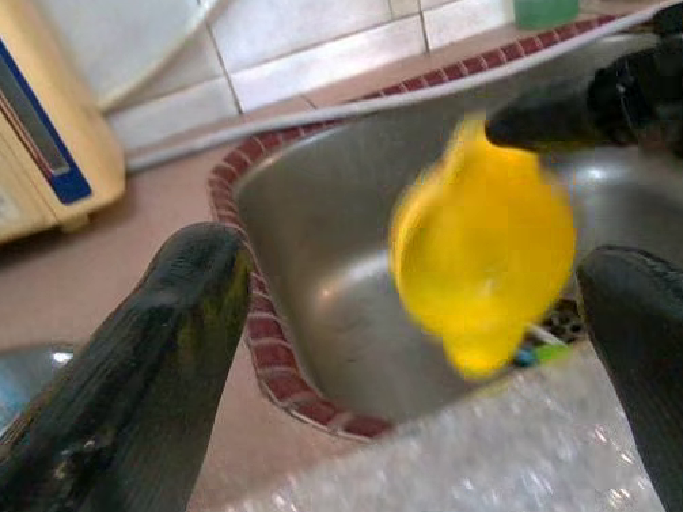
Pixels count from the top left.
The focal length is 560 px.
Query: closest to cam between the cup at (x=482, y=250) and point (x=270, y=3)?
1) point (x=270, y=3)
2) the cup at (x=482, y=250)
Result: 2) the cup at (x=482, y=250)
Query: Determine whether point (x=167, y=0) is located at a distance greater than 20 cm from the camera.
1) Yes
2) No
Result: 1) Yes
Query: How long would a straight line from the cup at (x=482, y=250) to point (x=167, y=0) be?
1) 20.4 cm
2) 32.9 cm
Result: 2) 32.9 cm
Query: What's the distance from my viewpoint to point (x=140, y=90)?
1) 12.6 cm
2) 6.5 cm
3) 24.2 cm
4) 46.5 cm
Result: 4) 46.5 cm
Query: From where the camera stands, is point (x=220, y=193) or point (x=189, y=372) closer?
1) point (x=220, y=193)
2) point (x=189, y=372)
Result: 2) point (x=189, y=372)
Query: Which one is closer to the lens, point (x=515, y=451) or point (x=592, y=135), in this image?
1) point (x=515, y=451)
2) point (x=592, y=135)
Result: 1) point (x=515, y=451)
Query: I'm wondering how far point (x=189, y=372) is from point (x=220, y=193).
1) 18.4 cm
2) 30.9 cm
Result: 2) 30.9 cm
